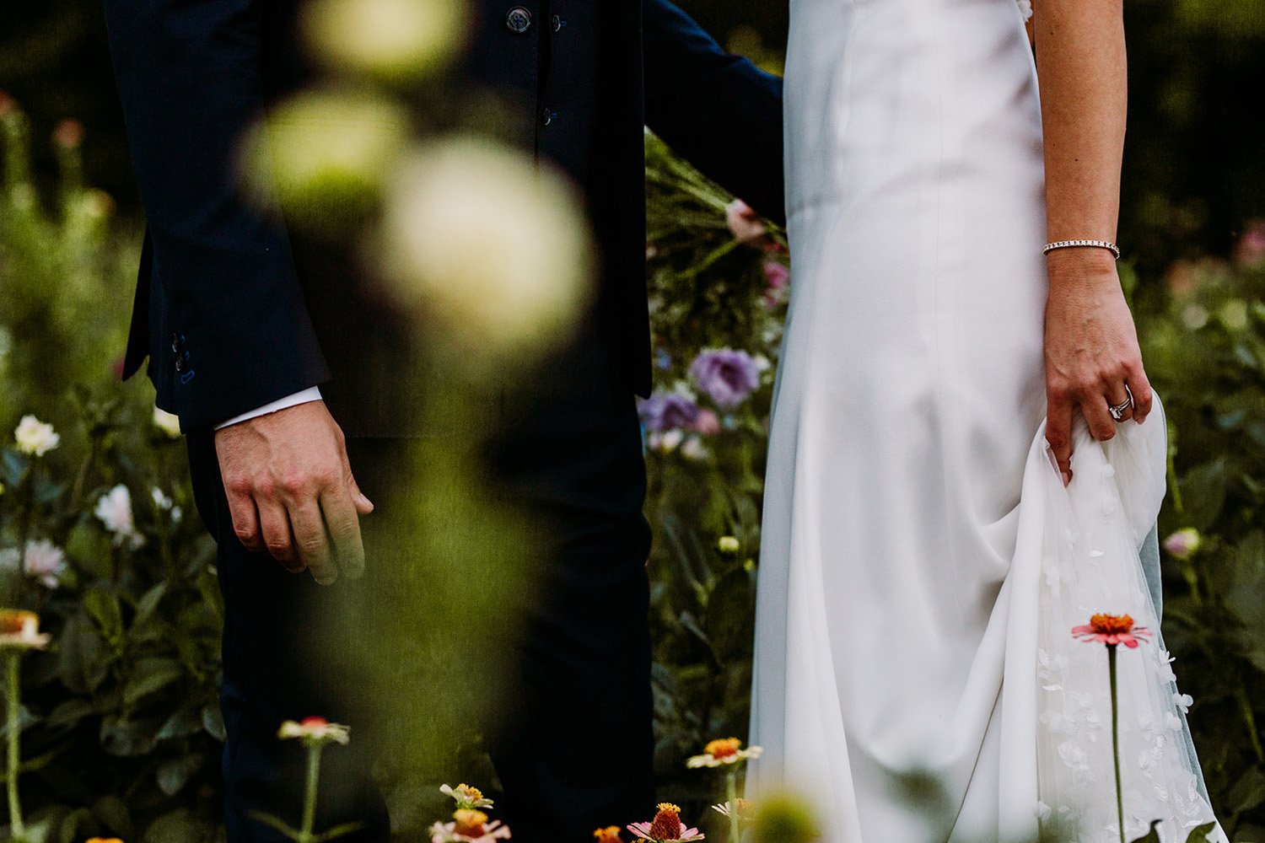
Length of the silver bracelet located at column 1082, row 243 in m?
0.06
